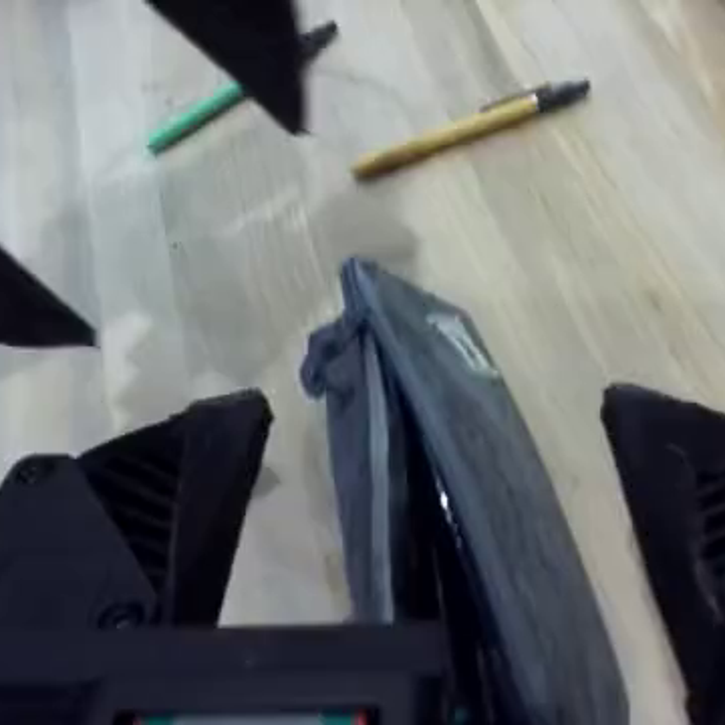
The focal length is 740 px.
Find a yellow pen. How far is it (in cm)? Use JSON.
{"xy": [550, 97], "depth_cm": 42.3}
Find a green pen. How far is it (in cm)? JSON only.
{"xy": [210, 109], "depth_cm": 46.8}
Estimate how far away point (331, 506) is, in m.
0.346
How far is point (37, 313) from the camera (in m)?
0.219
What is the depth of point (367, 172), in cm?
42.6
